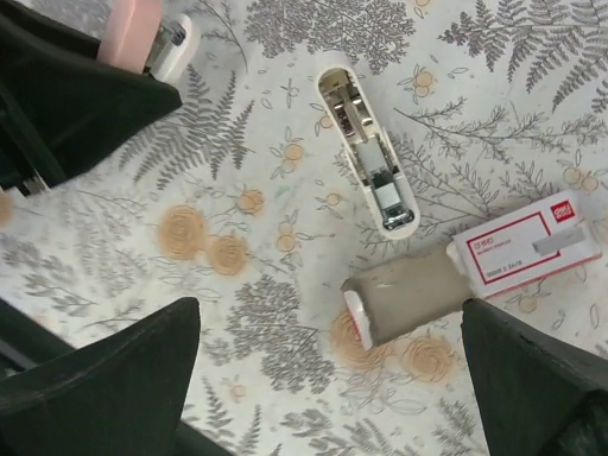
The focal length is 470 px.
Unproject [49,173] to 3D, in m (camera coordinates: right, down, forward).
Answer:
(-0.124, -0.026, 0.234)

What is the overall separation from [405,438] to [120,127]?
9.43 inches

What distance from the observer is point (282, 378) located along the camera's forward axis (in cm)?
29.5

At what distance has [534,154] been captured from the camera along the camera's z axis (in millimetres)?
262

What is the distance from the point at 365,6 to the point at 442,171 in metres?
0.123

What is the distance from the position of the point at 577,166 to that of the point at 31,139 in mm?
280

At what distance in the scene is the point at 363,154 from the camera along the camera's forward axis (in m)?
0.275

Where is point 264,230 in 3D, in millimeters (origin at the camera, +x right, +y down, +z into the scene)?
(-26, 2, 313)

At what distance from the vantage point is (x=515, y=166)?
0.265 m

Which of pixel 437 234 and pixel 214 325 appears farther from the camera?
pixel 214 325

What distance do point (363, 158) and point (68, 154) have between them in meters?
0.159

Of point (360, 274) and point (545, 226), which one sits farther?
point (360, 274)

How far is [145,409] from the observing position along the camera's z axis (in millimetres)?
106

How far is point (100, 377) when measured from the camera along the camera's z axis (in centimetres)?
8.7

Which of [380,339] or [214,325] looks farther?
[214,325]

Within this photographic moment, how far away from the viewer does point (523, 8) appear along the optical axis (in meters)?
0.276

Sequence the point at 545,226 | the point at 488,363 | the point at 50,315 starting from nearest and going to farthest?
1. the point at 488,363
2. the point at 545,226
3. the point at 50,315

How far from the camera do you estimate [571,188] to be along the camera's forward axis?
253 millimetres

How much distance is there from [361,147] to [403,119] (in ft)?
0.128

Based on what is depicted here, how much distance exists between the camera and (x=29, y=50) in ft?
0.671

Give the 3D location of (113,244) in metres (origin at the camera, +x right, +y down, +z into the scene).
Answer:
(-0.141, 0.012, 0.352)

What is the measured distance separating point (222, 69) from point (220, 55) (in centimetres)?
1.1

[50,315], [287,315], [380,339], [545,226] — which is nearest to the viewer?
[545,226]
